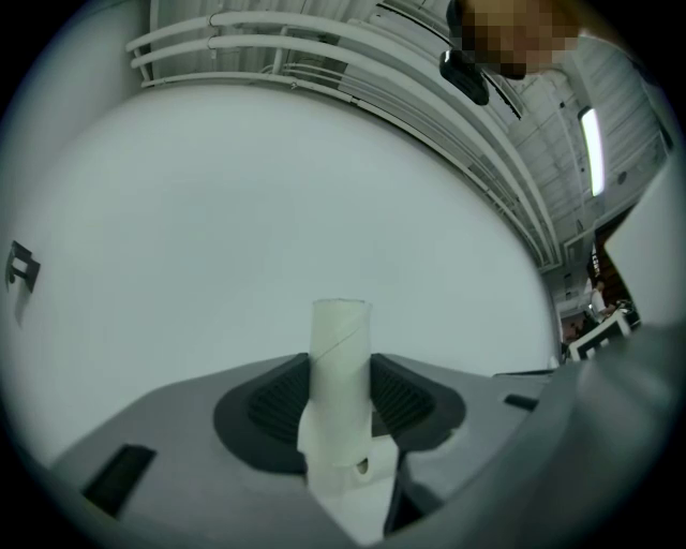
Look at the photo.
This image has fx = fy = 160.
What's the z-distance of the spot at [481, 212] from the camera? 100.2 cm
Tell me if the spot at [236, 252] is farther away than the spot at [353, 172]. (Y/N) N
Camera-to-spot at [262, 246] range? 30.1 cm
Depth estimate for the spot at [378, 191], please. 51.7 cm
